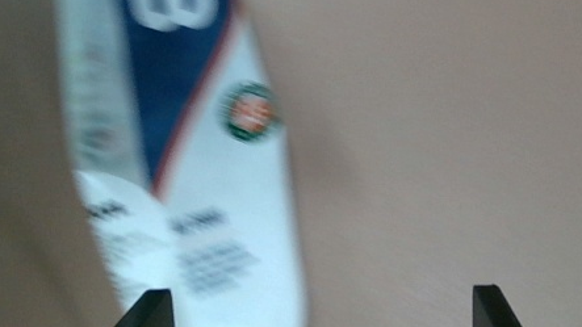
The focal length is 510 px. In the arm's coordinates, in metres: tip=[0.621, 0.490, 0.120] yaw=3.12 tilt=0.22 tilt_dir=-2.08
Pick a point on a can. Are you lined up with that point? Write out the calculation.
Can: pixel (175, 129)
Where the gripper would land: (313, 235)
Offset right in the image ≈ -0.057 m
Offset up in the image ≈ 0.056 m
Image right, in the arm's axes = (cos(yaw), sin(yaw)) = (cos(3.12), sin(3.12)) = (-1.000, 0.022)
Image up, in the arm's axes = (-sin(yaw), cos(yaw)) = (-0.022, -1.000)
Move = offset right * image right + offset up * image up = -0.057 * (-1.000, 0.022) + 0.056 * (-0.022, -1.000) = (0.056, -0.057) m
Target = tip + move = (0.621, 0.490) + (0.056, -0.057) = (0.677, 0.433) m
Distance to move = sqrt(0.056^2 + (-0.057)^2) = 0.080 m
Lined up (within 0.02 m)? 0.080 >= 0.02, so no
